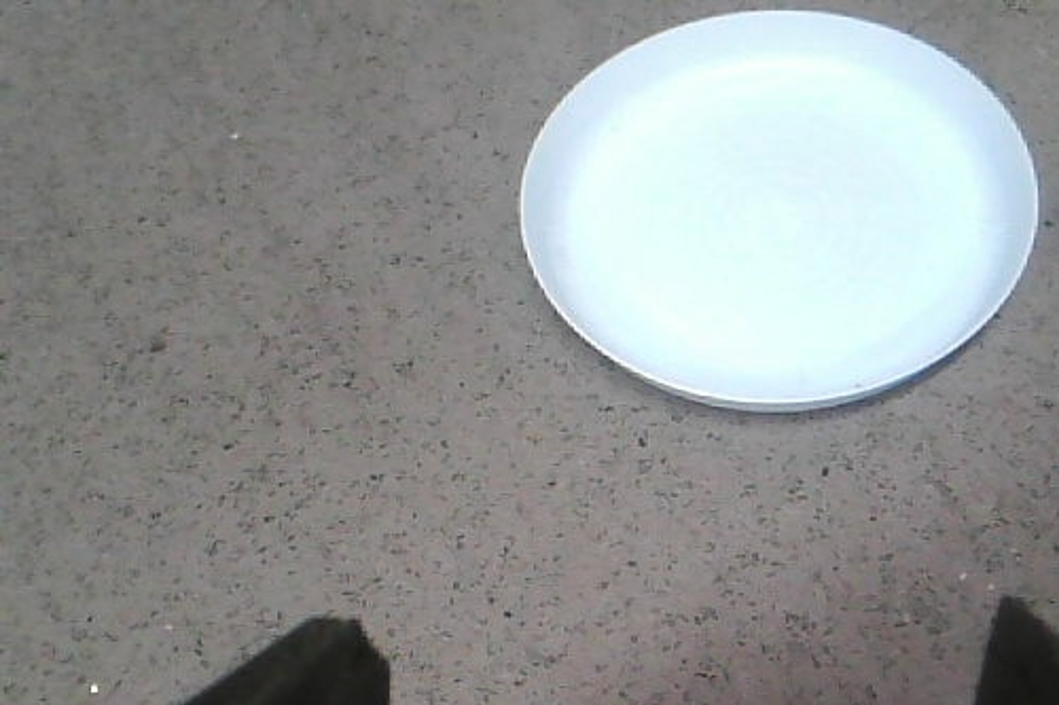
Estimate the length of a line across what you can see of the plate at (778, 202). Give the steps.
Real size ≈ 18.1 cm
Opposite edges: (522, 210), (1036, 210)
Size in the image = 1036 - 522 = 514 px
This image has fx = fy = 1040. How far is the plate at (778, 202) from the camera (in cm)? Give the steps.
Distance from the camera = focal length * real size / size in the image = 1040 * 18.1 / 514 = 36.6 cm
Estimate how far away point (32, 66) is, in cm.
45.7
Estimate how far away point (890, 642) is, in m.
0.309
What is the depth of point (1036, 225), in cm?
35.7
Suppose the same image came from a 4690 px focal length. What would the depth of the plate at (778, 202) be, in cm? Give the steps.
Distance from the camera = focal length * real size / size in the image = 4690 * 18.1 / 514 = 165.2 cm
